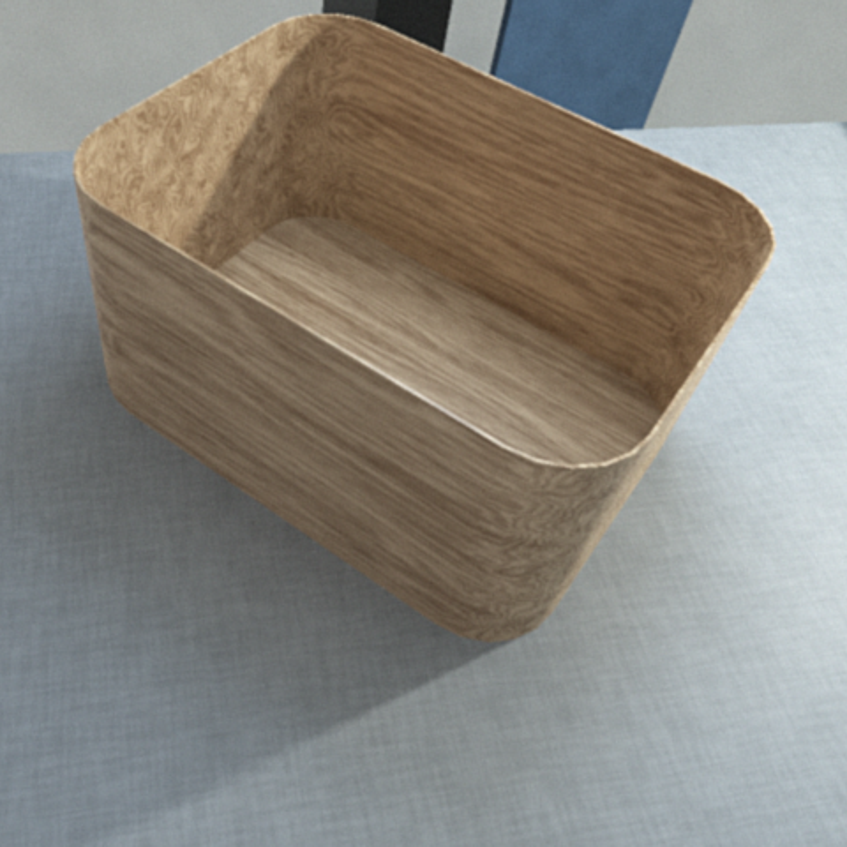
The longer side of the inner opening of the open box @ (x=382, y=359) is 30.7 centimeters.
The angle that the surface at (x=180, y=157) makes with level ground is 90 deg.
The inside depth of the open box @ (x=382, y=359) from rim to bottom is 15.3 centimeters.
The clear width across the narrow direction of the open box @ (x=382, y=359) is 22.7 centimeters.
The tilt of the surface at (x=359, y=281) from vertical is 90 deg.
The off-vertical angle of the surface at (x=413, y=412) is 0 deg.
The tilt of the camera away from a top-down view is 40 deg.
